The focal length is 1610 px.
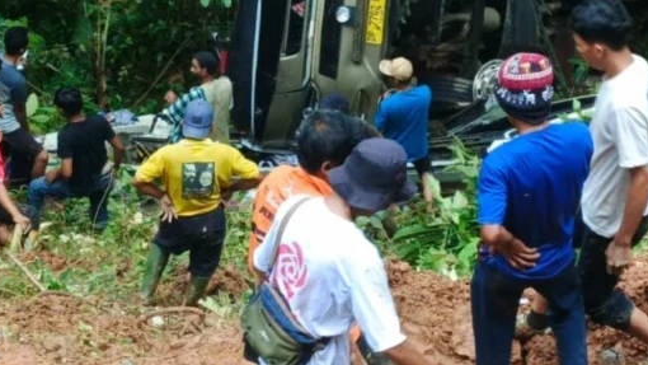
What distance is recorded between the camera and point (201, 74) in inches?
445

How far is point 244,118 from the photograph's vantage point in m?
11.3

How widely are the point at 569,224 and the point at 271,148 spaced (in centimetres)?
484

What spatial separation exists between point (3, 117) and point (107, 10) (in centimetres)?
295

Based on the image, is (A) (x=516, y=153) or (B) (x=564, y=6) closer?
(A) (x=516, y=153)

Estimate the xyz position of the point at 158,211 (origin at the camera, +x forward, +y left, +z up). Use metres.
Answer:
(10.75, 1.11, -0.20)

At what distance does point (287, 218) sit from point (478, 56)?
684cm

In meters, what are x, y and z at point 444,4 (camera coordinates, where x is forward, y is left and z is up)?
(11.77, -0.88, 1.30)

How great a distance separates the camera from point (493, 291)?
661 centimetres

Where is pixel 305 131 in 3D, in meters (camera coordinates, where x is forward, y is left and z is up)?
(5.73, 0.07, 0.18)

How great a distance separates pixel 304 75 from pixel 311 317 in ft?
19.2

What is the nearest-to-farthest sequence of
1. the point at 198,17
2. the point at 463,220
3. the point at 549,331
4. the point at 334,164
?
the point at 334,164 < the point at 549,331 < the point at 463,220 < the point at 198,17

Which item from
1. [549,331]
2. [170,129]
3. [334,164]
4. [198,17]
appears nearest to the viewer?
[334,164]

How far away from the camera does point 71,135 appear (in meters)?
10.5

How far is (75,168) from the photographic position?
1056 cm

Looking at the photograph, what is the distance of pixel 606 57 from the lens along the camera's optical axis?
6351mm

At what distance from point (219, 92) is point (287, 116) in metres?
0.50

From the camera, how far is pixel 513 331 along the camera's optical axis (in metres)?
6.93

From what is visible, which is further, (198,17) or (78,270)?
(198,17)

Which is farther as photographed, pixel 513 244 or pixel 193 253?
pixel 193 253

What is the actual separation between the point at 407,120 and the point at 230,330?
8.32 feet

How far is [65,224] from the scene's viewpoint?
1089 centimetres

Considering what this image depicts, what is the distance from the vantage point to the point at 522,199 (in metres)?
6.41
